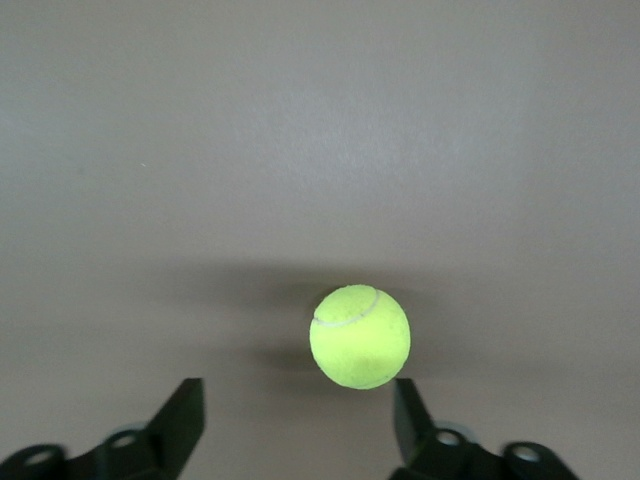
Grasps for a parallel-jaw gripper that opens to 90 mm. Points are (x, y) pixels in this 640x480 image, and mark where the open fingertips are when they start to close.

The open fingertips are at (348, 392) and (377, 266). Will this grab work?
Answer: Yes

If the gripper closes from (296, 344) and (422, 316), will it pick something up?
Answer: Yes

